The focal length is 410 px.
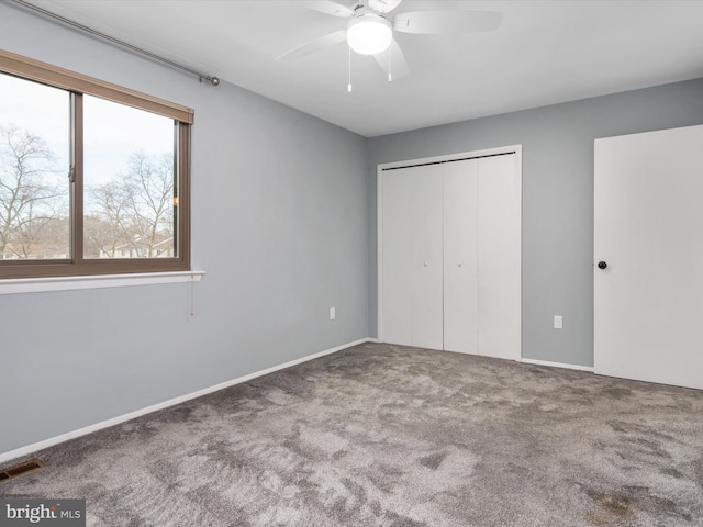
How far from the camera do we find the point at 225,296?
3.27 metres

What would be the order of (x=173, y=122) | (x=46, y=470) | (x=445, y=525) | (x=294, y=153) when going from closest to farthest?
(x=445, y=525) → (x=46, y=470) → (x=173, y=122) → (x=294, y=153)

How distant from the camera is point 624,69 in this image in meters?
3.07

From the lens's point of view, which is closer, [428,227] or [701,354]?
[701,354]

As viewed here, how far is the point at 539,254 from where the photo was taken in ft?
12.8

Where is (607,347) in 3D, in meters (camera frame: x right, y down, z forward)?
(2.19, 0.72, 3.49)

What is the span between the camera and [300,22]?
7.93 ft

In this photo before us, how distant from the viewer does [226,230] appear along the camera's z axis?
3271mm

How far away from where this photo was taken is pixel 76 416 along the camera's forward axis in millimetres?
2395

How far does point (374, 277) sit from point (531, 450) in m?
2.92

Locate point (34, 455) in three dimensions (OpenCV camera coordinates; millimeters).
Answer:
(-1683, 1018, 2178)

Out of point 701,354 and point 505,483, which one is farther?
point 701,354

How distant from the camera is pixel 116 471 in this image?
6.59 ft

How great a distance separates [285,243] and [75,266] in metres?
1.72

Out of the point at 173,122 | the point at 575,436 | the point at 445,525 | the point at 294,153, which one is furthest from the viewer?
the point at 294,153

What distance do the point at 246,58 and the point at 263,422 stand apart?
246cm

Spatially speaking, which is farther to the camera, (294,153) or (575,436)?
(294,153)

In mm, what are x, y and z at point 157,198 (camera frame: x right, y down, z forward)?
(-1378, -464, 2914)

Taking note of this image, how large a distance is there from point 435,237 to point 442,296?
0.65 m

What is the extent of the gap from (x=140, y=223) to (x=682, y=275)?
13.3 ft

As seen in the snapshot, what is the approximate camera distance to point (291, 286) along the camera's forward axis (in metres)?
3.89

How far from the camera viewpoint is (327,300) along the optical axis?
435cm

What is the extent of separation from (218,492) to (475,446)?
1.36 metres
